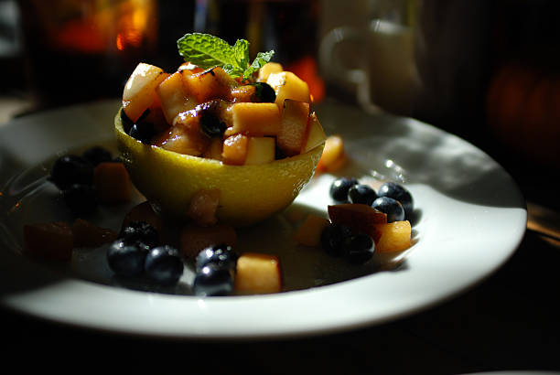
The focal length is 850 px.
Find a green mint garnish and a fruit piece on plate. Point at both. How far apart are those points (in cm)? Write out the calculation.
Green mint garnish: at (221, 54), depth: about 37.1 cm
Fruit piece on plate: at (358, 218), depth: about 35.9 cm
Gap in the image plane: about 9.2 cm
Depth gap = 37.1 - 35.9 = 1.2 cm
Straight-line distance = sqrt(gap in the image plane^2 + depth gap^2) = sqrt(9.2^2 + 1.2^2) = 9.3 cm
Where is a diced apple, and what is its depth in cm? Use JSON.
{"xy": [141, 90], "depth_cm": 36.2}
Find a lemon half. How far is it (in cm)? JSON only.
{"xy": [211, 174], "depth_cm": 34.9}
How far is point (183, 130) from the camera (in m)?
0.354
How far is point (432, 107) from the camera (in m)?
0.513
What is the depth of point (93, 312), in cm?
27.8
